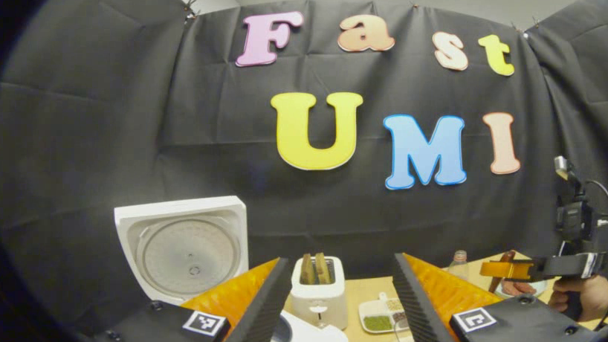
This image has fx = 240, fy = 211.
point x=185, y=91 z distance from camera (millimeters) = 928
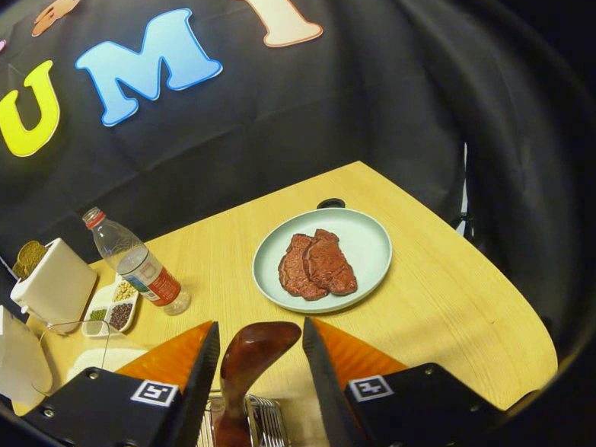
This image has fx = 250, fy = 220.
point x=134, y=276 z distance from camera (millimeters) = 273
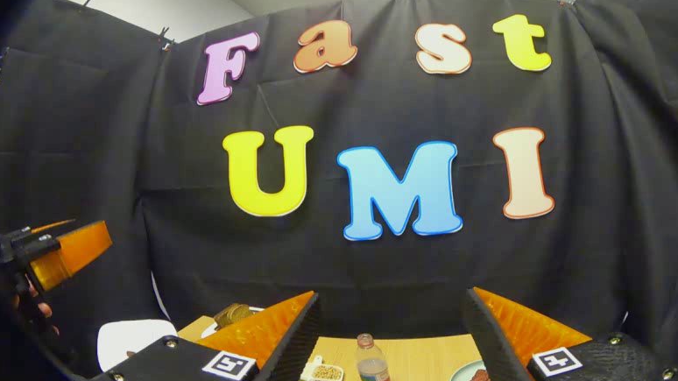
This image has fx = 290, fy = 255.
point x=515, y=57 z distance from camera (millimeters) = 719
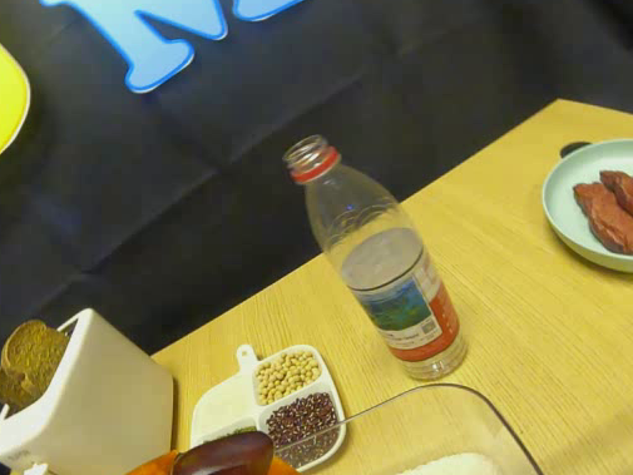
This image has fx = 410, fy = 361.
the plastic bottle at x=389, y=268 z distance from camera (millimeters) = 251
